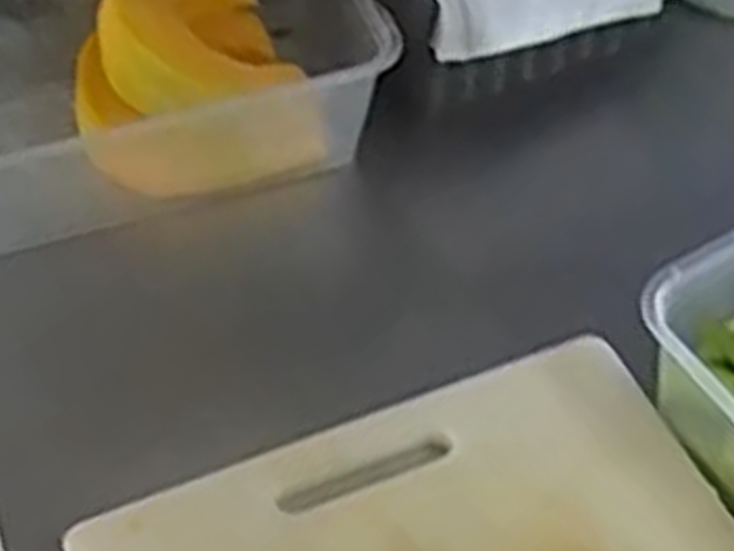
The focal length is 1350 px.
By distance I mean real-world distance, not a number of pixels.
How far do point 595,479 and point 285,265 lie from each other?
0.227m

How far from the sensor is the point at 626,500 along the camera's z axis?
21.74 inches

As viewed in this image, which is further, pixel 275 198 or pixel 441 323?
pixel 441 323

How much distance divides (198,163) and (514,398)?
7.26 inches

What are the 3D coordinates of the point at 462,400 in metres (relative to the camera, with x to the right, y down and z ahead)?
(0.040, 0.052, 0.577)

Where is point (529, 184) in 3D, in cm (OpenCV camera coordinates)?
(8.9, -5.1, 75.2)

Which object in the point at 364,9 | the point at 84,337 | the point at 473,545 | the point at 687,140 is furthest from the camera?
the point at 687,140

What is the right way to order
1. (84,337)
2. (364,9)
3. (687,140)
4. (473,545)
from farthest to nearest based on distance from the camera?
(687,140), (84,337), (364,9), (473,545)

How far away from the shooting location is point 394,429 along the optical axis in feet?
1.870

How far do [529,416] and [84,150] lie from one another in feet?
0.740

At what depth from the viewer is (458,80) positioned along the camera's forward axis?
0.685 metres

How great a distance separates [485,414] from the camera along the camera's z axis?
1.876 ft

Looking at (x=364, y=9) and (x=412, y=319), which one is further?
(x=412, y=319)

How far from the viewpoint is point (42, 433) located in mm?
721

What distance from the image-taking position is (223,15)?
69.7cm

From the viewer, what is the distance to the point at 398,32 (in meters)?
0.624

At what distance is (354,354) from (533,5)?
0.788 feet

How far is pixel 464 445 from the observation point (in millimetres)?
564

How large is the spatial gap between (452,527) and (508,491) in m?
0.029

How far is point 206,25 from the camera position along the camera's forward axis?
686 millimetres

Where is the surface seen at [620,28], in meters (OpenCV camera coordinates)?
(0.133, -0.130, 0.717)

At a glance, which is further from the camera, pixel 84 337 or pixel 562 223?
pixel 562 223

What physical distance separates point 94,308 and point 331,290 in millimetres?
135
